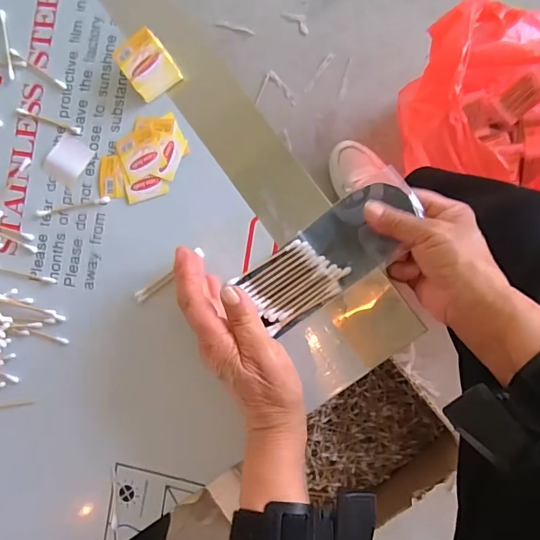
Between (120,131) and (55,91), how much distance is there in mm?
79

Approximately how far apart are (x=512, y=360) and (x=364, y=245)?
0.448 feet

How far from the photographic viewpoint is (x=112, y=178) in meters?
0.421

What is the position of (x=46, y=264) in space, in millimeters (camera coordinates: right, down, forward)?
(-210, -6, 428)

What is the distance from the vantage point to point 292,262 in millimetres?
384

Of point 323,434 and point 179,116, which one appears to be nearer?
point 179,116

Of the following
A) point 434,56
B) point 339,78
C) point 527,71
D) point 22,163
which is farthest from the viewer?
point 339,78

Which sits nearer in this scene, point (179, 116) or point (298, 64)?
point (179, 116)

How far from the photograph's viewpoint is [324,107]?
2.819 ft

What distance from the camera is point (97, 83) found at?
430mm

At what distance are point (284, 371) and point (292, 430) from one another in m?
0.041

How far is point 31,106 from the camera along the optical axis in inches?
17.28

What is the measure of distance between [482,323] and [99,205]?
33.6 centimetres

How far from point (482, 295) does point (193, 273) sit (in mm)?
205

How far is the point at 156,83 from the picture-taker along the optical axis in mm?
403

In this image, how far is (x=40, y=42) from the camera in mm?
441

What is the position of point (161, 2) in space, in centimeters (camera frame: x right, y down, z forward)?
(-11.4, -28.3, 48.1)

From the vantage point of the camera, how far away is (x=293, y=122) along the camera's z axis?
860 millimetres

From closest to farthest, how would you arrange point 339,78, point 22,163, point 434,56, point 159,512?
point 159,512
point 22,163
point 434,56
point 339,78

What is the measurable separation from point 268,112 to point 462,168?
0.412 metres

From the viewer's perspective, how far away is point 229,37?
2.898ft

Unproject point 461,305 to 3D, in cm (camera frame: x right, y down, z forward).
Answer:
(13.3, 2.4, 31.5)

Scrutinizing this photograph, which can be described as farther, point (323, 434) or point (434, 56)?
point (323, 434)
